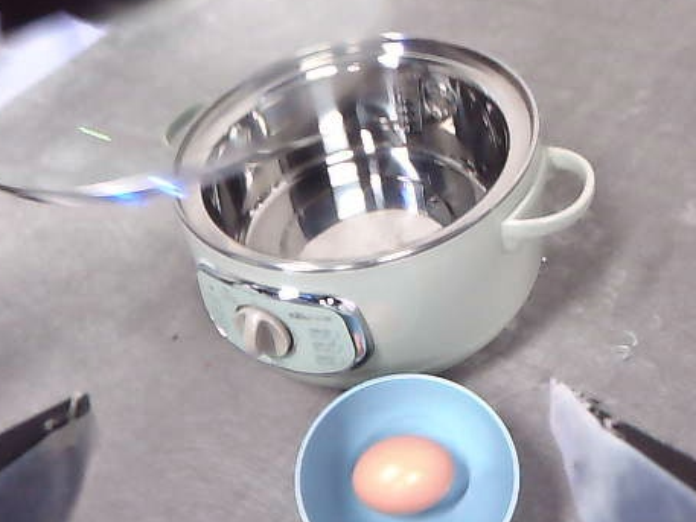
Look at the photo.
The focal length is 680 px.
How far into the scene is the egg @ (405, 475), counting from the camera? roughly 38.1 cm
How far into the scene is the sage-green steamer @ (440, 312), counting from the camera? roughly 39.9 cm
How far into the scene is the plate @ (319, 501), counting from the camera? roughly 38.3 cm
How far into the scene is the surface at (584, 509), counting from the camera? roughly 10.7 cm
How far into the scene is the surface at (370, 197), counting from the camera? roughly 55.3 cm
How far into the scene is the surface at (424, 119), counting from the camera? roughly 51.7 cm
